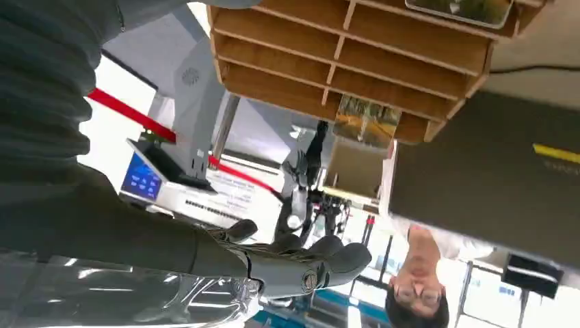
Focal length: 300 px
Quick one: depth of the spot at (301, 203)?
=> About 1.979 m from the camera.
Of the spot at (232, 50) and the spot at (389, 41), which lies nearer to the camera?
=> Going with the spot at (389, 41).
In terms of depth, which comes first from the camera: the spot at (175, 206) or the spot at (377, 101)?
=> Pretty sure it's the spot at (377, 101).
Give the 3D distance separating the spot at (389, 41) and the spot at (315, 66).
=> Just about 0.069 m.
Taking depth into account, what's the distance between the spot at (232, 50) and the spot at (301, 203)?
=> It comes to 1.762 m.
Let me know whether the spot at (288, 99) is farther from the camera than 0.52 m. Write 1 for yes and 0 for no.
=> 0
Between the spot at (377, 101) and the spot at (175, 206), how far is it?
=> About 8.529 m, straight-line.
Please report the distance between the lens and the spot at (315, 66).
=> I'd say 0.255 m.
